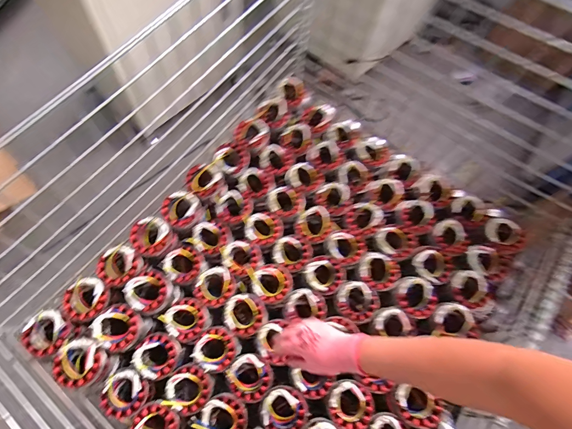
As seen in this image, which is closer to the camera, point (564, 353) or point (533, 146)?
point (533, 146)

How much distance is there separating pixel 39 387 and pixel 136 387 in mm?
165

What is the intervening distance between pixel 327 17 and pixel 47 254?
0.77 meters

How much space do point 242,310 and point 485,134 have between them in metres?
0.67

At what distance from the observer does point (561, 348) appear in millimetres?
1107

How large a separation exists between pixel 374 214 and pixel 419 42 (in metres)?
0.38

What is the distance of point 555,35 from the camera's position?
22.70 inches

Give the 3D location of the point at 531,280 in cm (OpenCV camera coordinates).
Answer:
(58.3, 15.7, 85.0)

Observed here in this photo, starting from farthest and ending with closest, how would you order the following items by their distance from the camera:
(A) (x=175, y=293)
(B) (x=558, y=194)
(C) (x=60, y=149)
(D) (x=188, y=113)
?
(B) (x=558, y=194), (A) (x=175, y=293), (D) (x=188, y=113), (C) (x=60, y=149)

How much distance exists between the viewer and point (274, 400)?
2.069 ft

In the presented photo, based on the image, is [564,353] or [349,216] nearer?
[349,216]

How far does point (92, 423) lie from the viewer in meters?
0.54

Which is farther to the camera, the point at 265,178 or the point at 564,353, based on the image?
the point at 564,353

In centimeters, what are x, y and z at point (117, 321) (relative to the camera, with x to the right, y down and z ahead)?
(-35.2, 22.1, 65.0)

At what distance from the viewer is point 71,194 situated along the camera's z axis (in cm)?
51.1

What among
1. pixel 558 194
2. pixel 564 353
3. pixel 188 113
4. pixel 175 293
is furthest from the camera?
pixel 564 353

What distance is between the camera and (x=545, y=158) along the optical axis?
742 millimetres

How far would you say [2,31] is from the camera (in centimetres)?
141.2

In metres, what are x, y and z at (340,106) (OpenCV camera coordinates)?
(0.151, -0.312, 0.964)

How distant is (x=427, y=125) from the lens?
85.3cm

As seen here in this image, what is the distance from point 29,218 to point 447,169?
93.1cm

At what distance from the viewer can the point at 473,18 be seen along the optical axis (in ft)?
2.04

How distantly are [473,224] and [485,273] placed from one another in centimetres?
12.3
